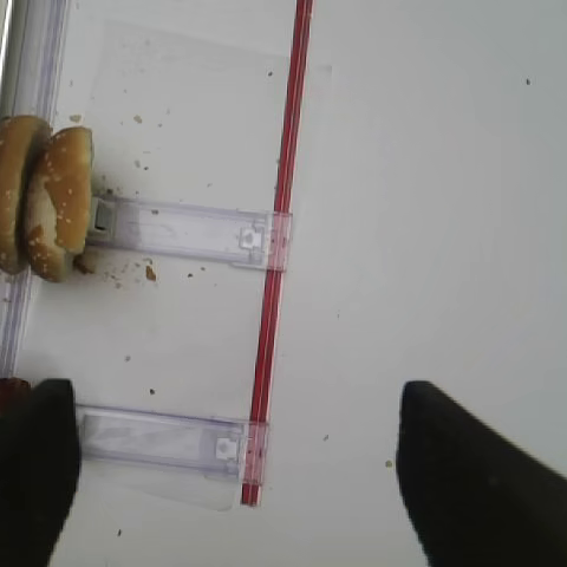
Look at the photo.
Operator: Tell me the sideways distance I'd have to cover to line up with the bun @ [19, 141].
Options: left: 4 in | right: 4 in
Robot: left: 4 in
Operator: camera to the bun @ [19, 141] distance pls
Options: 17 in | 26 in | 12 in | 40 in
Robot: 12 in
